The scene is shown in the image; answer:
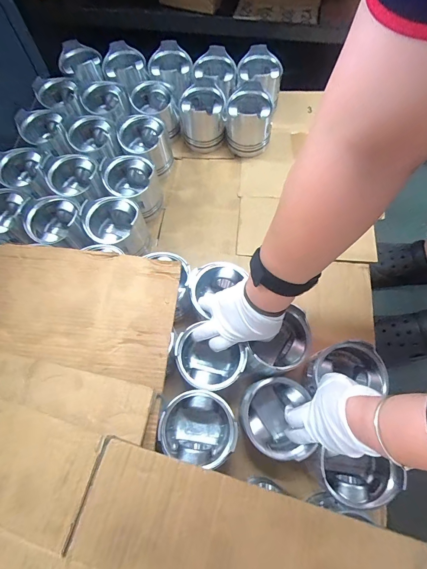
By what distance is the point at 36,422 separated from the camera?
38.6 centimetres

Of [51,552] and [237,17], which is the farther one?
[237,17]

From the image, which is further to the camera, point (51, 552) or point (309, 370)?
point (309, 370)

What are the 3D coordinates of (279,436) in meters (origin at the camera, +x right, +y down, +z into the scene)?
(0.103, 0.235, 0.461)

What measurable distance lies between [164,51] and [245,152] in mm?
325

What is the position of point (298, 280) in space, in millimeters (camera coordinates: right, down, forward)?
(93, -5, 329)

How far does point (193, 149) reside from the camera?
2.409 ft

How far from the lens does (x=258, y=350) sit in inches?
19.94

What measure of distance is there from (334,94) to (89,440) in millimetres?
440

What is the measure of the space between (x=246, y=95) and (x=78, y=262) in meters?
0.523

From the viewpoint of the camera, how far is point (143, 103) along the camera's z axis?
729 mm

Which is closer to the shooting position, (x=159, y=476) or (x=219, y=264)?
(x=159, y=476)

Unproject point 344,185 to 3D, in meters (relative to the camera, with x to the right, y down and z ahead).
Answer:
(0.103, -0.079, 0.236)

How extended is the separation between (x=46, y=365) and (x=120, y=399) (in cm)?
12.2

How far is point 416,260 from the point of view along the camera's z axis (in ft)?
2.483

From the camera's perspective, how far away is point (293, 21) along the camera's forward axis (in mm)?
736

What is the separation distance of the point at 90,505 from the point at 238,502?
0.172 m

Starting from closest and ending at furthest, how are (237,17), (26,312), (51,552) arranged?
1. (51,552)
2. (26,312)
3. (237,17)

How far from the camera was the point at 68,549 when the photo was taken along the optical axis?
1.088ft

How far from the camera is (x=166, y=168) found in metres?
0.695

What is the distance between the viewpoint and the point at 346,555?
33.2 centimetres

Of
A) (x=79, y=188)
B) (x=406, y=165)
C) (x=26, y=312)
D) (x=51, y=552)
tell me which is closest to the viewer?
(x=406, y=165)

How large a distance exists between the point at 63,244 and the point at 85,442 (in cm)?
33.9
